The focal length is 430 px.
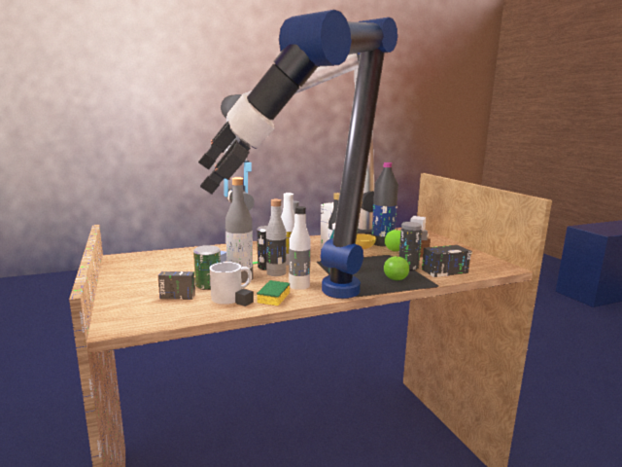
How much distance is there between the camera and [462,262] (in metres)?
1.36

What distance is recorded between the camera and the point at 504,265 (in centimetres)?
146.2

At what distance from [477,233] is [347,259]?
722mm

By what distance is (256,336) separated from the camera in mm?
2617

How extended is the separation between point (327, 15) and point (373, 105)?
0.48 meters

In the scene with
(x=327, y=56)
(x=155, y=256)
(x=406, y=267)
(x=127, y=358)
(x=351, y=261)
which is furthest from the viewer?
(x=127, y=358)

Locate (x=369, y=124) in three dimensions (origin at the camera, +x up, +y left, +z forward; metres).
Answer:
(0.282, -0.152, 1.118)

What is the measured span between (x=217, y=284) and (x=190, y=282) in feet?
0.26

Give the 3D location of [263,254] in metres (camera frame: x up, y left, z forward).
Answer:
(-0.065, 0.147, 1.352)

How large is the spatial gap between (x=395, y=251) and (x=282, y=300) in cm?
58.8

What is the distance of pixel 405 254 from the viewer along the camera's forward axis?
1.37m

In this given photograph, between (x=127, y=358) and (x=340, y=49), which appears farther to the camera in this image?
(x=127, y=358)

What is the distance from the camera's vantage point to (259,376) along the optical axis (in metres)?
2.22

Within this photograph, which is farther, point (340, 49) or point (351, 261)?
point (351, 261)

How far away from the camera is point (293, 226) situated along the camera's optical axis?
139.1 cm

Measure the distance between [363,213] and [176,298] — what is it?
85.0 cm

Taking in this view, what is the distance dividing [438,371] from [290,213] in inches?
41.51

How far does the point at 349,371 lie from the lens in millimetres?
2277

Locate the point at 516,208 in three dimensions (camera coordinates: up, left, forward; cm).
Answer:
(8.2, -68.4, 144.1)

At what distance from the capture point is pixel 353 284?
117.4 cm

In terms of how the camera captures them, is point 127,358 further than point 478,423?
Yes

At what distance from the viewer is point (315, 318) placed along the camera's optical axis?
285.5 cm

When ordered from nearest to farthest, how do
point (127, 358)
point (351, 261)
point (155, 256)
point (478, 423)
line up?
point (351, 261) → point (155, 256) → point (478, 423) → point (127, 358)
